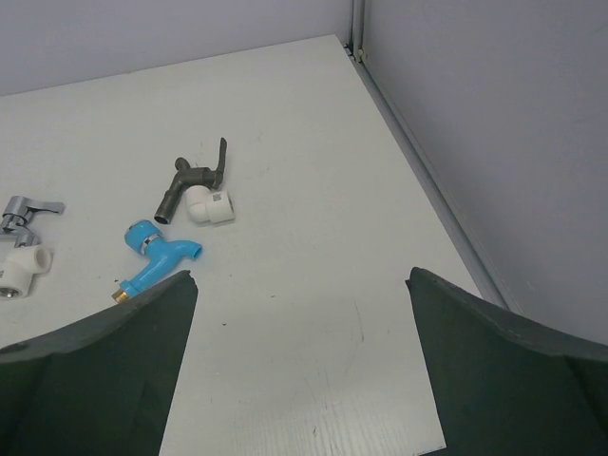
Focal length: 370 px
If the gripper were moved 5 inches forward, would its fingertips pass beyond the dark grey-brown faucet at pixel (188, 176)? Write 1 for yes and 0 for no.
0
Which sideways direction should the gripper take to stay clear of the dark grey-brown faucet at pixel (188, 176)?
right
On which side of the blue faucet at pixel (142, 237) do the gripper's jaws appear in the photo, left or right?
right
